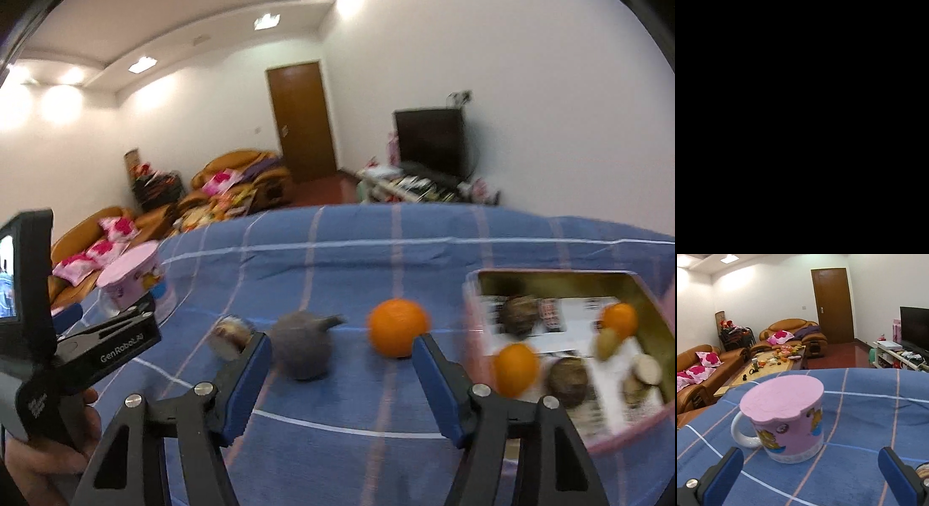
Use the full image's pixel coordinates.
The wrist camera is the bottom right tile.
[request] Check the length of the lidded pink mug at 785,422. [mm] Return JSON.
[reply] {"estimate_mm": 116}
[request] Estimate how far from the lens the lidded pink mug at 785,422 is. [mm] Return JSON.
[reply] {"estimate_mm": 157}
